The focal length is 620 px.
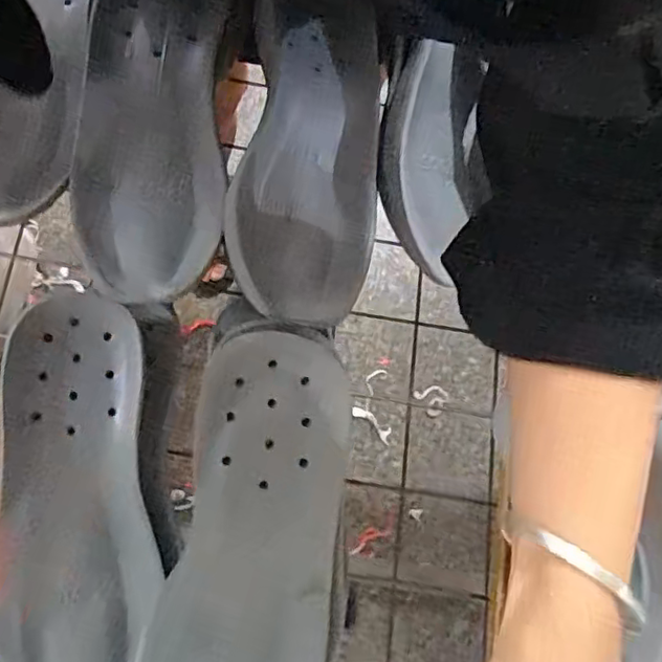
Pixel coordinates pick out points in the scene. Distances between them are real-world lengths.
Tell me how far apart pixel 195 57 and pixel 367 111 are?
0.441 feet

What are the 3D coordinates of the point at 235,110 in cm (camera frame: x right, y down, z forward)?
(-7.0, -16.0, 42.9)

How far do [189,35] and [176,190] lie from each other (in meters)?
0.12

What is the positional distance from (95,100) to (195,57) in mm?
80

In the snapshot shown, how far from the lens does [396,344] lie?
523 millimetres

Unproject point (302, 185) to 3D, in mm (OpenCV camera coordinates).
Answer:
(-21, -105, 438)

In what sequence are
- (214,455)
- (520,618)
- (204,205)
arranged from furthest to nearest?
1. (204,205)
2. (214,455)
3. (520,618)

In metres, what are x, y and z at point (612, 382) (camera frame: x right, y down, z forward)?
(0.119, 0.021, 0.285)

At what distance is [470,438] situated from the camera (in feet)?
1.70

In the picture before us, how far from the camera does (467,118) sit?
1.587 feet

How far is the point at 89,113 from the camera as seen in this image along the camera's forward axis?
424 mm

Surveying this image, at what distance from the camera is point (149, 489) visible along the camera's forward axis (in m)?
0.42

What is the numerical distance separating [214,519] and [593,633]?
8.26 inches

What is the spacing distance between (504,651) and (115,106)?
39.8 centimetres

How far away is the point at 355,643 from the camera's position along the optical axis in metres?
0.48

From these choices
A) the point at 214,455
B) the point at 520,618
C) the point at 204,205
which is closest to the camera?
the point at 520,618

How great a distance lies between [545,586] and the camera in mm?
256

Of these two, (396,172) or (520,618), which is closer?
(520,618)

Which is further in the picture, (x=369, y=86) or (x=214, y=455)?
(x=369, y=86)

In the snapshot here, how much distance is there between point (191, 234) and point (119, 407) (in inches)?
5.09

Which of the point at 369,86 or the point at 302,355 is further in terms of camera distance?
the point at 369,86

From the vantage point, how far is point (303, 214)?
0.44 m

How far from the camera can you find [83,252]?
42.0 centimetres
